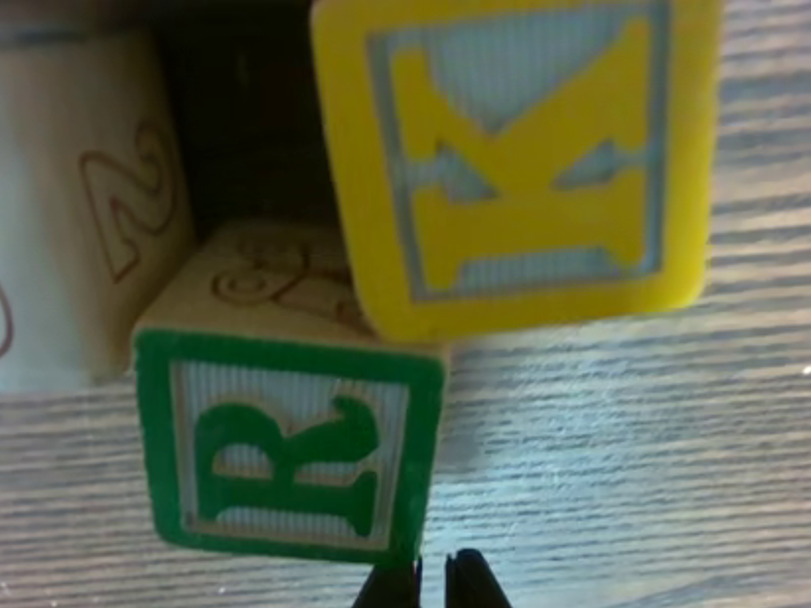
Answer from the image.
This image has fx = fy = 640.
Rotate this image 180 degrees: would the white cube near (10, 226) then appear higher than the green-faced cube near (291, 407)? no
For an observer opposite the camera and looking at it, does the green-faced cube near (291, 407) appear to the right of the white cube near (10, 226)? no
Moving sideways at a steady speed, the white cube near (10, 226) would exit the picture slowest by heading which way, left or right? right
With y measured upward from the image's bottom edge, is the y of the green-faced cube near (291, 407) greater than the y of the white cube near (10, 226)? no
